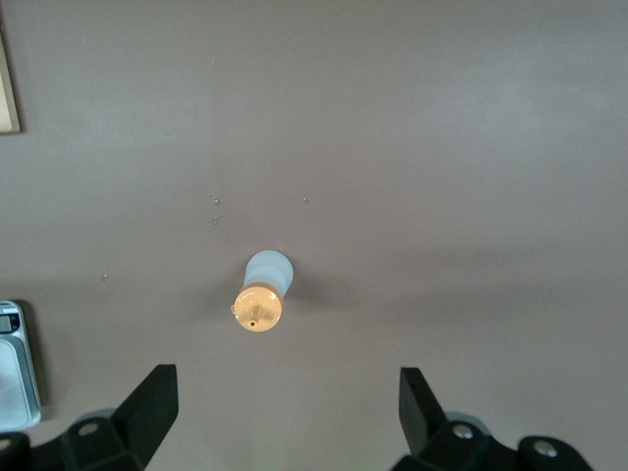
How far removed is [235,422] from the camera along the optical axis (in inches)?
24.42

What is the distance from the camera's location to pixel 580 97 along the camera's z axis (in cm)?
54.9

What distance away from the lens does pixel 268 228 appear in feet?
1.861

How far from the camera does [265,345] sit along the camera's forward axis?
0.599 meters

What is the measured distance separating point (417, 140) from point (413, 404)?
0.483 m

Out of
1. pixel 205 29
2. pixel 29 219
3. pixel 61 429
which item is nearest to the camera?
pixel 205 29

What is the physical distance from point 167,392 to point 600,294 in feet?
2.254

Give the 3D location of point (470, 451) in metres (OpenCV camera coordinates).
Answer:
(0.039, 0.055, 0.096)

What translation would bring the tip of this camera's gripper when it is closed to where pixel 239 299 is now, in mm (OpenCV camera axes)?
(-74, 10, 257)

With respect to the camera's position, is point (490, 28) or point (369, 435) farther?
point (369, 435)

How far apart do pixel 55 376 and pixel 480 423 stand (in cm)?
69.7

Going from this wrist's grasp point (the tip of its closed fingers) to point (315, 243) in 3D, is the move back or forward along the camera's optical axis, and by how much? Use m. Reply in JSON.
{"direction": "forward", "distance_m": 0.410}

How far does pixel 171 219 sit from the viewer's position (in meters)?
0.561

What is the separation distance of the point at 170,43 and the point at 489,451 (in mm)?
586

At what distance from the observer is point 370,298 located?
1.939 feet

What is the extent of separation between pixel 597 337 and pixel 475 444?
0.672 meters

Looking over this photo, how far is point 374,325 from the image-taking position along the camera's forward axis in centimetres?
59.9

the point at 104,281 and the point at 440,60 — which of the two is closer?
the point at 440,60

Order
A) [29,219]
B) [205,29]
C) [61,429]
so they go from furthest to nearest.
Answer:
[61,429] → [29,219] → [205,29]

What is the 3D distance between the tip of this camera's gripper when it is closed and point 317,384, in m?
0.483

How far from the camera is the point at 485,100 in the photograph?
54.6 cm

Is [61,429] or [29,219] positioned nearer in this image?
[29,219]

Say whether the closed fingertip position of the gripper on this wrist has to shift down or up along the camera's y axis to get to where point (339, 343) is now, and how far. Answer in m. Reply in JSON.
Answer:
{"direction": "down", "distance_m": 0.110}

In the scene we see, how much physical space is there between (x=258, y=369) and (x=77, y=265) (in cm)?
32.0

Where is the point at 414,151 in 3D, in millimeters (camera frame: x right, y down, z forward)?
(143, -125, 555)

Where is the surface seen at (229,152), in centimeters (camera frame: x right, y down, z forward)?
(-12.6, -12.2, 54.7)

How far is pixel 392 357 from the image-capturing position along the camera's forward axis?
0.609 m
